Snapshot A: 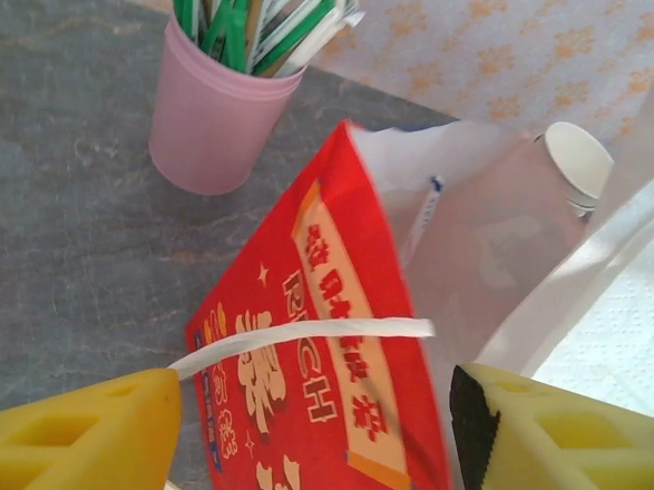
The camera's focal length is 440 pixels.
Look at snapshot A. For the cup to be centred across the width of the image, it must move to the right.
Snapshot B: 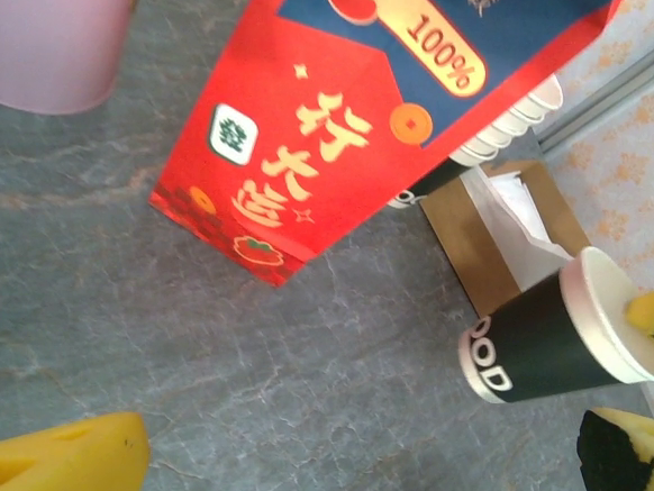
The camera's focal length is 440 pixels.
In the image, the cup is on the right.
